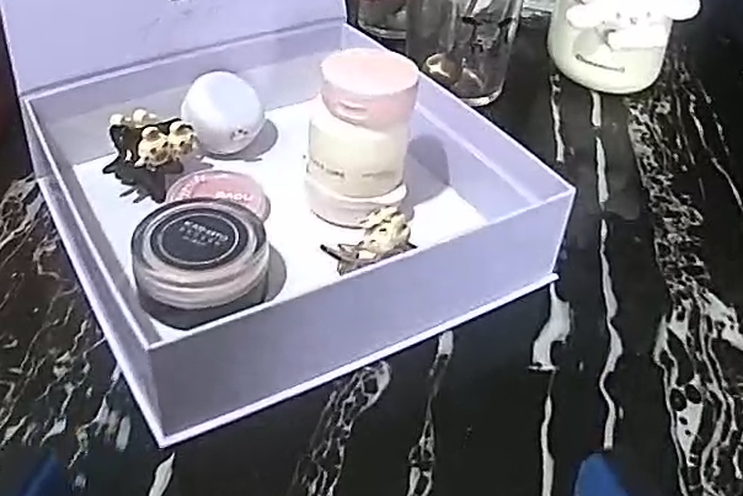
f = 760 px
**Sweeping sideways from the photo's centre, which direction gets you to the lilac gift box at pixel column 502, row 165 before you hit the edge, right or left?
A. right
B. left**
A. right

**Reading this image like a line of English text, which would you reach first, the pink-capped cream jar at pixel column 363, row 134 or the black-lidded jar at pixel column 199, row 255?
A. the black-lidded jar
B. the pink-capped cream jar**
A. the black-lidded jar

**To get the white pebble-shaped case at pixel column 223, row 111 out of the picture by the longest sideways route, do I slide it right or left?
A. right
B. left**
A. right

